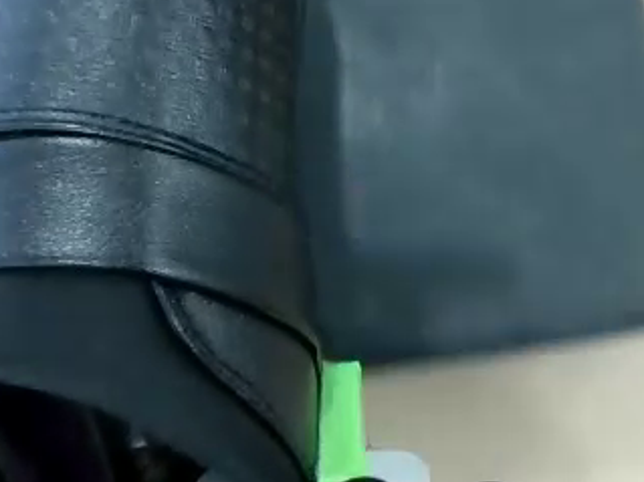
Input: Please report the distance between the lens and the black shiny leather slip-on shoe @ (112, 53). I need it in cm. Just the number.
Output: 10.3
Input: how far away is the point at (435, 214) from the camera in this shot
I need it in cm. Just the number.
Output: 27.7
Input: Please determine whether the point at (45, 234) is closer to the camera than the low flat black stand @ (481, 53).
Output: Yep.
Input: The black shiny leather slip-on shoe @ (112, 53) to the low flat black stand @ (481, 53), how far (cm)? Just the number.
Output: 19.8
